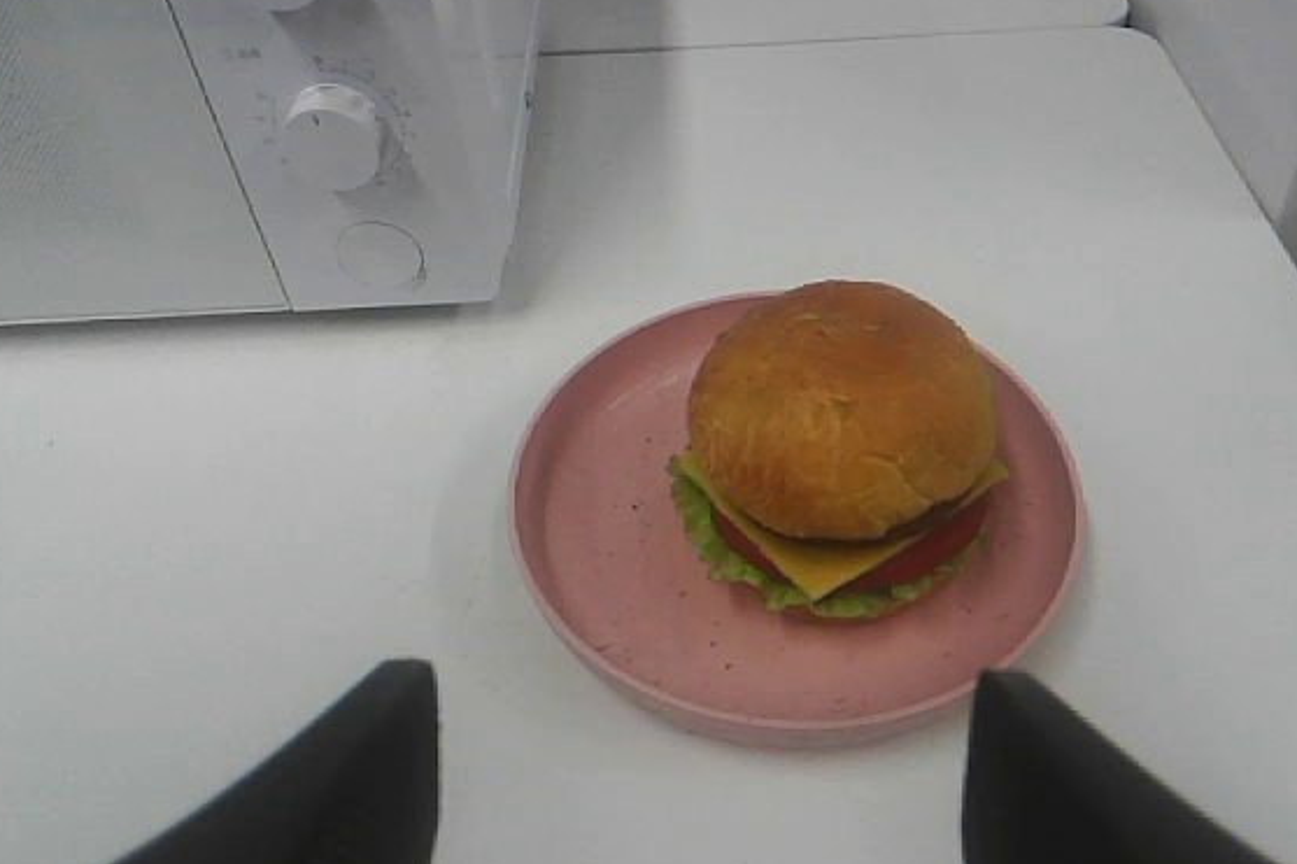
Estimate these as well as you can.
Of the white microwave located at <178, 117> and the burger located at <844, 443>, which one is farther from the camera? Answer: The white microwave.
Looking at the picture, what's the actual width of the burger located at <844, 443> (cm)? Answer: 10 cm.
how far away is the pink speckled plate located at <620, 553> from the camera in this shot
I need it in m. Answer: 0.43 m.
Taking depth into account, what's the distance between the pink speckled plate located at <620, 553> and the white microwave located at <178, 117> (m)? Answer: 0.23 m.
